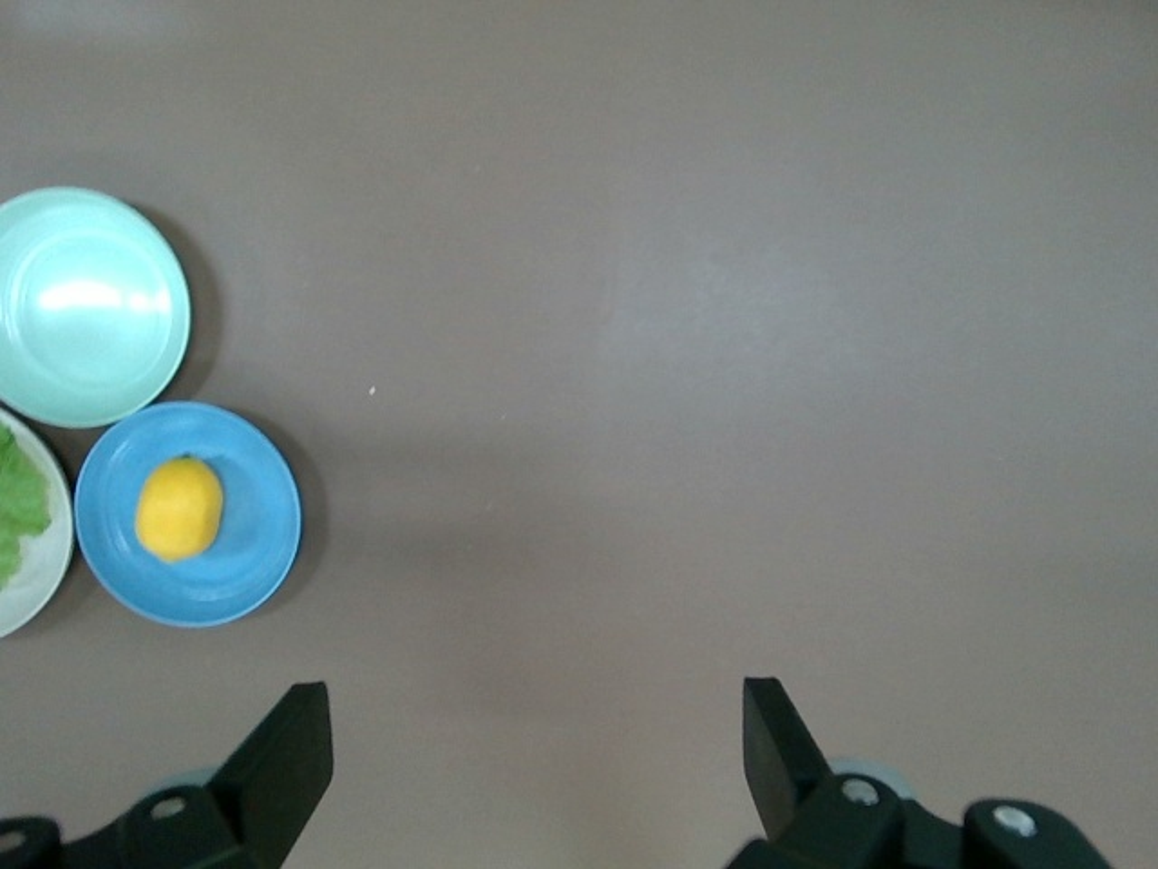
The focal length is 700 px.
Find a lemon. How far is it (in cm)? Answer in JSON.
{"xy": [181, 509], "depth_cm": 56.6}
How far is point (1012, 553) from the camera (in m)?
0.62
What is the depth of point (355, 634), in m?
0.64
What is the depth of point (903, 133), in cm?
58.8
